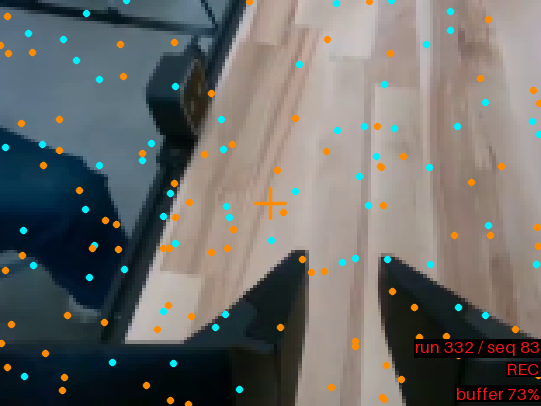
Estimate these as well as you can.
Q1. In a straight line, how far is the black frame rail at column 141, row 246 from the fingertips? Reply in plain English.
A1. Around 183 millimetres to the black frame rail at column 141, row 246.

